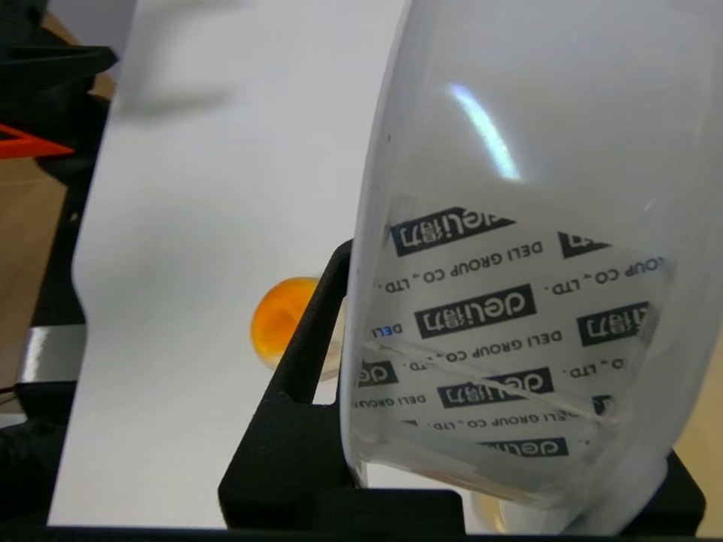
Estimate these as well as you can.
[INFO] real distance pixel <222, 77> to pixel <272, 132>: 3.0 in.
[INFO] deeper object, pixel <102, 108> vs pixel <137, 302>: Pixel <102, 108>.
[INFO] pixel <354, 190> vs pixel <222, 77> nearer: Pixel <354, 190>.
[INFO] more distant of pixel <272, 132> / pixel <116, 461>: Pixel <272, 132>.
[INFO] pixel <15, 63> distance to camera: 12.1 in.
